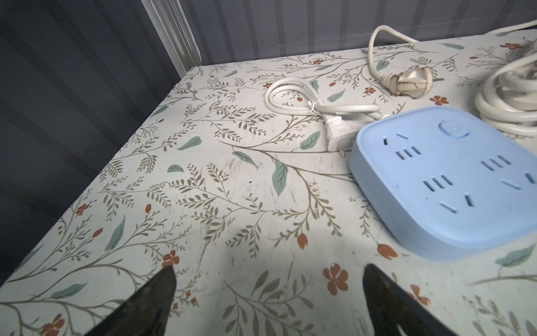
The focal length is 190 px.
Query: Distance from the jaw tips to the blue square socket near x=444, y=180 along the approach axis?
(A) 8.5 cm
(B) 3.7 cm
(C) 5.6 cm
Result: (B)
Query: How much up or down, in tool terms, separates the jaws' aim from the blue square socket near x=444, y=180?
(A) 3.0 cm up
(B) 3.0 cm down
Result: (A)
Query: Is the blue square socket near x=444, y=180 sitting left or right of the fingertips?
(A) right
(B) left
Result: (A)
